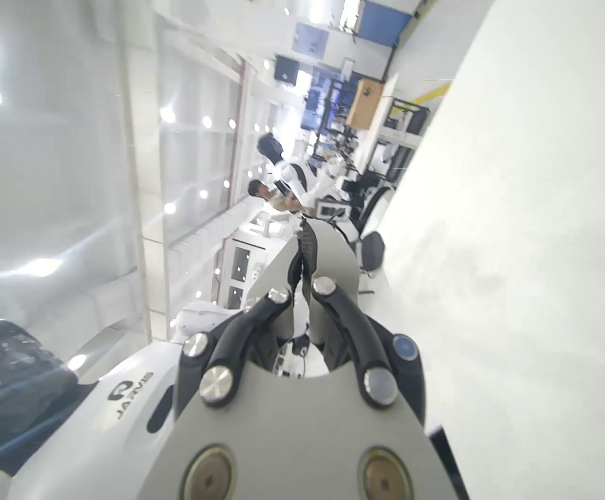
Operator: Tell me how far into the scene the point at <230, 32> sits, measured from the camera. Reply in plain English.
Robot: Somewhere near 11.4 feet.
Operator: Which one's nearer, the point at <237, 133> or the point at <229, 276>? Reply in plain English.
Robot: The closer one is the point at <237, 133>.
Operator: Which is the far one, the point at <429, 16> or the point at <546, 351>? Reply in plain English.
Robot: Farther: the point at <429, 16>
